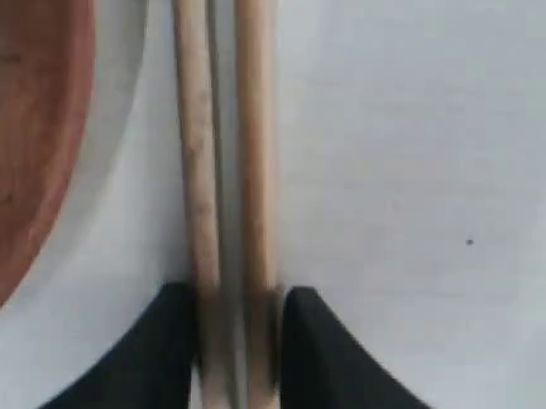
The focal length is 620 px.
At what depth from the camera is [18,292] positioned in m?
0.115

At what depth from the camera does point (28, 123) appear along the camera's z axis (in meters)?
0.093

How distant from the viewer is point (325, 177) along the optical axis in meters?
0.118

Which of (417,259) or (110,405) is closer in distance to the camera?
(110,405)

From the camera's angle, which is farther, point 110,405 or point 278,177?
point 278,177

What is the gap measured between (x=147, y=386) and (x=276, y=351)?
0.051 metres

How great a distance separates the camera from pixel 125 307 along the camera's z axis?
0.120 m

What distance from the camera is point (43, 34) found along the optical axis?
0.089 metres

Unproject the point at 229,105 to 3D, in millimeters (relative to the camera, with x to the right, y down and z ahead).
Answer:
(-8, -18, 109)

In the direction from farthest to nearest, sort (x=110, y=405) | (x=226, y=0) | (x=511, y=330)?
(x=511, y=330) > (x=226, y=0) > (x=110, y=405)

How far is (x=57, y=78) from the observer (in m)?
0.090

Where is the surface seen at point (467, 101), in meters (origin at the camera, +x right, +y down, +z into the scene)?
(0.035, -0.019, 0.117)

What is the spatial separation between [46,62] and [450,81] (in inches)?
2.78

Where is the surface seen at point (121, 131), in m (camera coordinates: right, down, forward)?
(-0.027, -0.013, 0.108)

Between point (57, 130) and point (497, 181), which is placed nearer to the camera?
point (57, 130)

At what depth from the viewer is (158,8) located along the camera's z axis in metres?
0.102

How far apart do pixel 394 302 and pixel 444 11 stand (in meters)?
0.057

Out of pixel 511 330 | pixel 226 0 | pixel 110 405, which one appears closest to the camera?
pixel 110 405

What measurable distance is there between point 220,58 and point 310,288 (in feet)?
0.151

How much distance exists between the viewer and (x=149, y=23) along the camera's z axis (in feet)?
0.335

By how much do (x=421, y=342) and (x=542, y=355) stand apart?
0.027 meters

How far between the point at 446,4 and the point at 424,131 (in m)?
0.023

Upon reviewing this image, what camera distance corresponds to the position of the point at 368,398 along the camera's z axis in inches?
3.16
